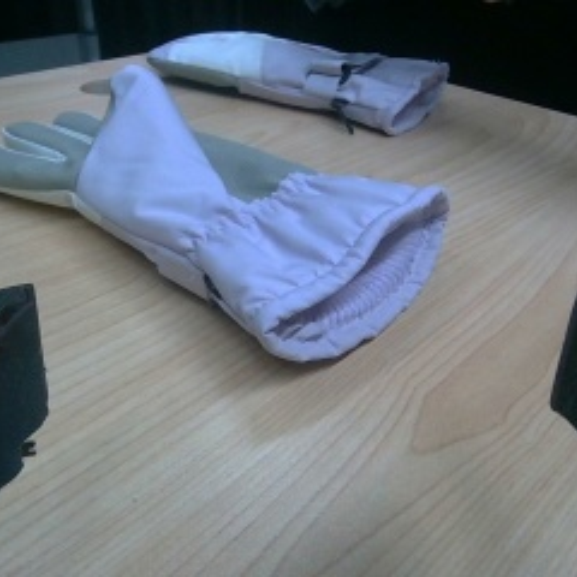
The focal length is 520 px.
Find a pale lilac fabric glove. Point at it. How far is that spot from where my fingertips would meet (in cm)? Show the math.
Where the fingertips would meet: at (294, 323), depth ≈ 11.4 cm
Pale lilac fabric glove: at (311, 258), depth ≈ 18.4 cm
Forward = object depth - fingertip depth = 18.4 - 11.4 = 7.0 cm
Right of the fingertips ≈ 1.2 cm
Down from the fingertips ≈ -1.8 cm
Straight-line distance = √(forward² + right² + down²) = √(7.0² + 1.2² + (-1.8)²) = 7.3 cm
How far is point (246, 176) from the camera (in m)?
0.25
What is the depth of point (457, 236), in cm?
25.8
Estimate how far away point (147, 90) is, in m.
0.26
